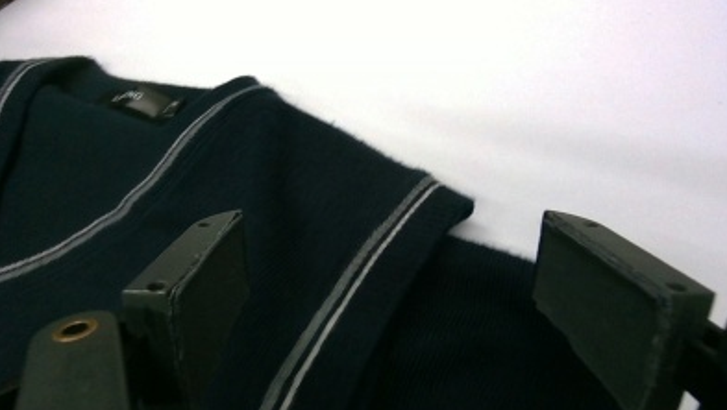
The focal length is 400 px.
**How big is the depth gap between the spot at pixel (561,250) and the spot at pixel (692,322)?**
2.5 centimetres

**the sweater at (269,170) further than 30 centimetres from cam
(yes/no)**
no

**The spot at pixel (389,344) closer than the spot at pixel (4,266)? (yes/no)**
yes

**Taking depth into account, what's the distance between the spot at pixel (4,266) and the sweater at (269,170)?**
13.8 centimetres

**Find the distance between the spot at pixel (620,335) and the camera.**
7.4 centimetres

